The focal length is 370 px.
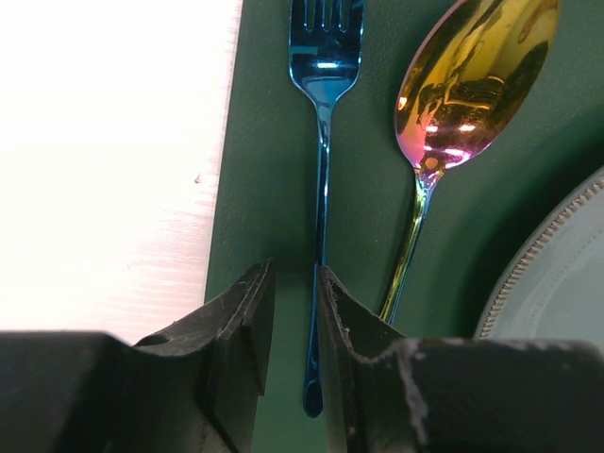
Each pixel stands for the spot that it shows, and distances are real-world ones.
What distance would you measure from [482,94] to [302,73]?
0.056m

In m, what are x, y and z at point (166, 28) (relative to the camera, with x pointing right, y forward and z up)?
(-0.045, 0.117, 0.065)

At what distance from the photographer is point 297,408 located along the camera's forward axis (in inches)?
7.68

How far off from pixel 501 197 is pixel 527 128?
0.091 feet

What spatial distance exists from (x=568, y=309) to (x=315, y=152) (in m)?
0.137

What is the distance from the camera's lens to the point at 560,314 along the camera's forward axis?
16.8 centimetres

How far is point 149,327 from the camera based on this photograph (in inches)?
6.56

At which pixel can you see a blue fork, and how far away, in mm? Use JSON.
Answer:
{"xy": [323, 76], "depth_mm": 122}

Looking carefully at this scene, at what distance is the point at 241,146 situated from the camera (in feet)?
0.441

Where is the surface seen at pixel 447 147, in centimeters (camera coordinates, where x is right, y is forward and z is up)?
(4.7, 12.3, 2.7)

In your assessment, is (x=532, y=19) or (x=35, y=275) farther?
(x=35, y=275)

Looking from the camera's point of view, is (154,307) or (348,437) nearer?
(348,437)

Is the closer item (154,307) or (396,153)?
(396,153)

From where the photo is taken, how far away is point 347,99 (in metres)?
0.130

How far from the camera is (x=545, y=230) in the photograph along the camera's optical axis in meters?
0.135

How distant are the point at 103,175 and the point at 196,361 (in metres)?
0.112

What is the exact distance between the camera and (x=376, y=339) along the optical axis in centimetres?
7.5

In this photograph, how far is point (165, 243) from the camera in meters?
0.149
